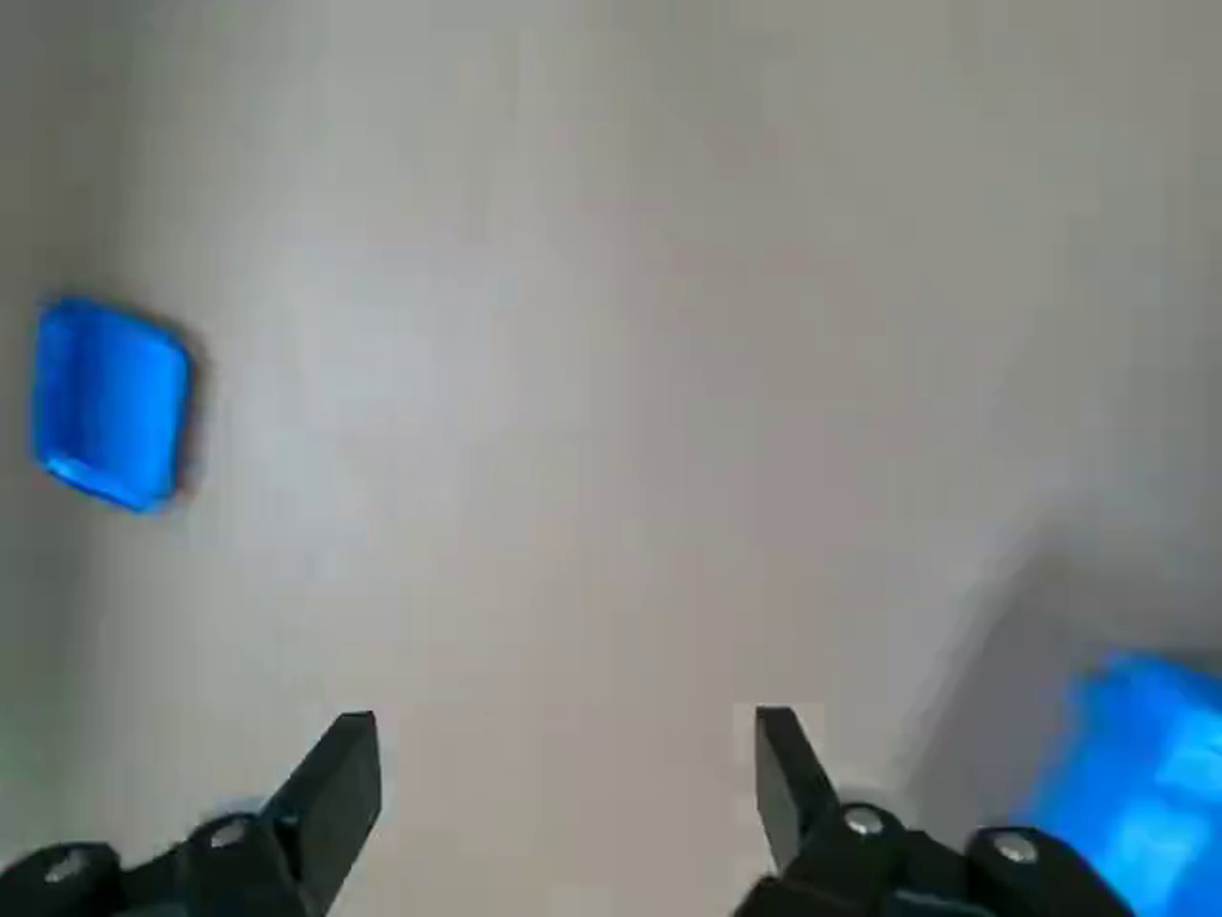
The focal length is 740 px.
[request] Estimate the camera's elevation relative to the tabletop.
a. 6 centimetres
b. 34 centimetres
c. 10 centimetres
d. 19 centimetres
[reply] b.
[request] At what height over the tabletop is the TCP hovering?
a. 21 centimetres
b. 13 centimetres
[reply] a.
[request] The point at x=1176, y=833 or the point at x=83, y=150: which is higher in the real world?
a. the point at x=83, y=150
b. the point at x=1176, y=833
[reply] b.
